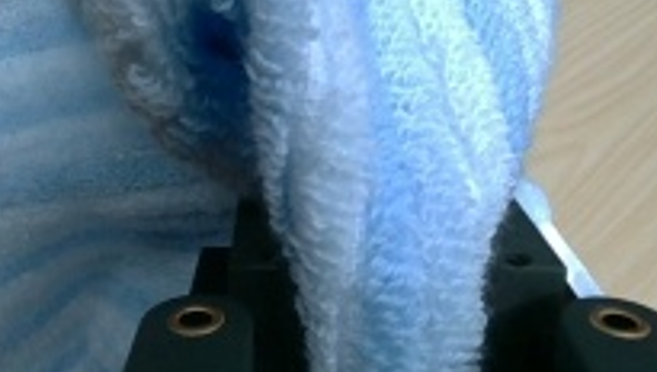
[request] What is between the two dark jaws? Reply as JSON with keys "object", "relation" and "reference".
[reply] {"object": "light blue towel", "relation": "between", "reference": "dark gripper jaws"}
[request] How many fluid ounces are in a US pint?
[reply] 16 fluid ounces
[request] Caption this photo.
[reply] Gripper holding fluffy blue fabric
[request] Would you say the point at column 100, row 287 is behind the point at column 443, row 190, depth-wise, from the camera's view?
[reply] yep
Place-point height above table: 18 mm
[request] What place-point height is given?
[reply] 18 mm
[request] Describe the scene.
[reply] A thick fold of light blue terry cloth runs down the middle of the view, between two dark gripper parts with metal-rimmed holes. More blue cloth fills the left side. A pale surface with a wood-grain look shows on the right.
